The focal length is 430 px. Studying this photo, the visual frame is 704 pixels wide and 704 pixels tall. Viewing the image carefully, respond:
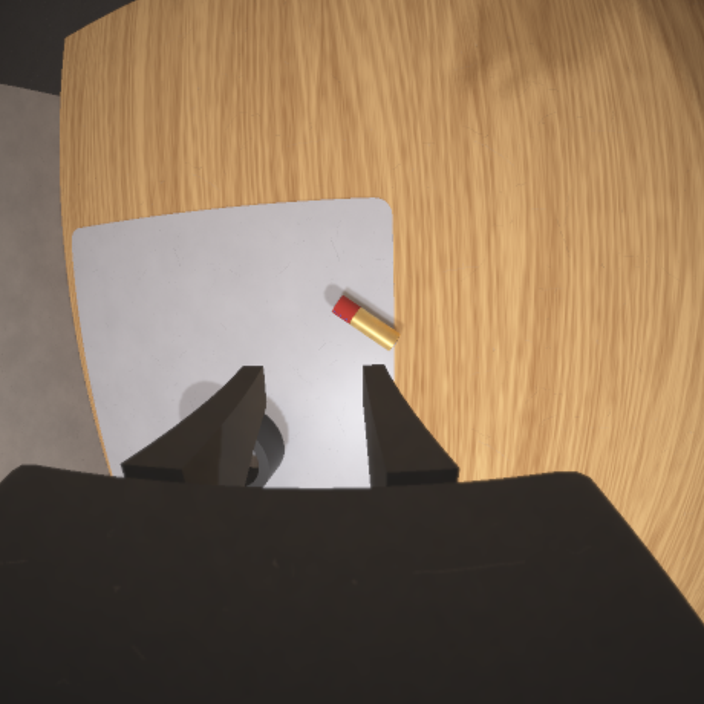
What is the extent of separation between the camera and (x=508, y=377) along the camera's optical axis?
42.1 cm

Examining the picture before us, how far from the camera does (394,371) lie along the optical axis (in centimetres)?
44.7

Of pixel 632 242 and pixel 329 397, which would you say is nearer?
pixel 632 242

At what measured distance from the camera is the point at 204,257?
460mm

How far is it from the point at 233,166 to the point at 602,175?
0.39 m

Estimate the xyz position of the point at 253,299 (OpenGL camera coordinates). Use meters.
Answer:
(-0.109, 0.058, -0.460)

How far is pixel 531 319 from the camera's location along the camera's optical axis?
1.310ft

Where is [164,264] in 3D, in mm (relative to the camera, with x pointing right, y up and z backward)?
(-226, 104, -474)

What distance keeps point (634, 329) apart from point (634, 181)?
151mm

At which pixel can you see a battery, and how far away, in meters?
(366, 323), 0.417 meters

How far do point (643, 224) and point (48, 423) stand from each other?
1.01 meters

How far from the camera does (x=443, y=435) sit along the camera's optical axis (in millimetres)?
455

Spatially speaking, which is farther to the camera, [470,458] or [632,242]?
[470,458]

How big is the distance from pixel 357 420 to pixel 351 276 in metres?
0.16

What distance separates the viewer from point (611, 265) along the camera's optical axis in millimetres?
365

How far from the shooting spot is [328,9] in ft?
1.15

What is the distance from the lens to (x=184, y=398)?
0.52 m
